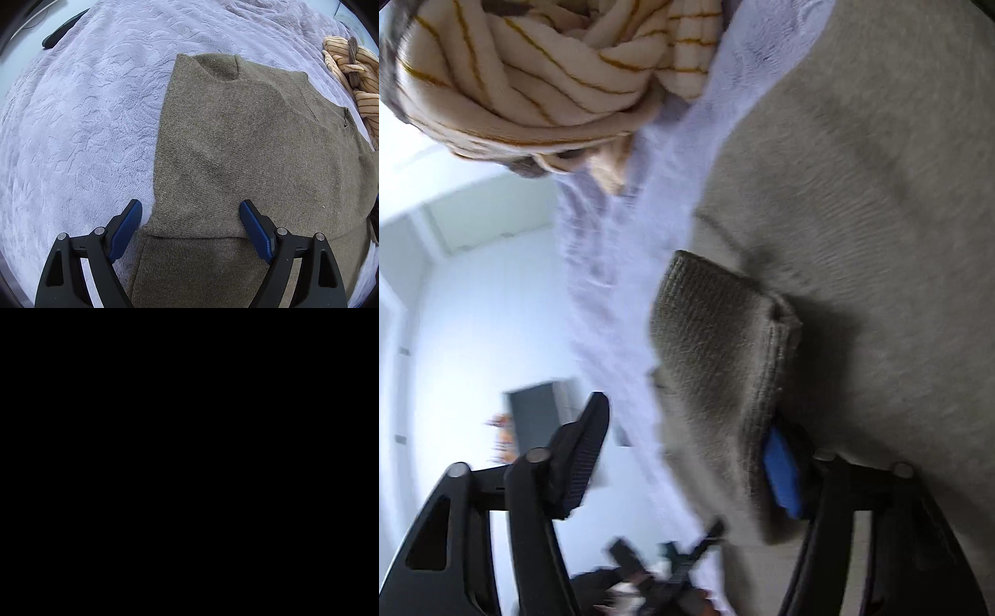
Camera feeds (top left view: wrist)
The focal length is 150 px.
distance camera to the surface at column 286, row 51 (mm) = 217
